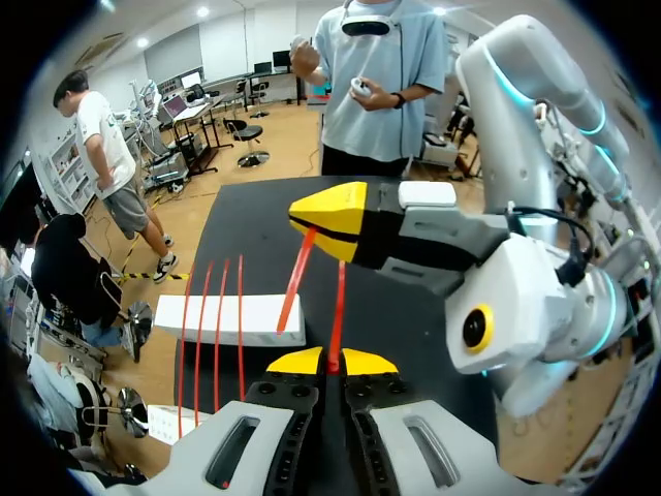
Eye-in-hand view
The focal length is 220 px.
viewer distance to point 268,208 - 24.0 inches
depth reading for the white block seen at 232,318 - 12.1 inches
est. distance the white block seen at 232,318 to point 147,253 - 73.8 inches
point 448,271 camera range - 5.3 inches
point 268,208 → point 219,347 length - 15.9 inches
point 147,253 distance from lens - 55.6 inches
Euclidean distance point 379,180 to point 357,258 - 25.0 inches
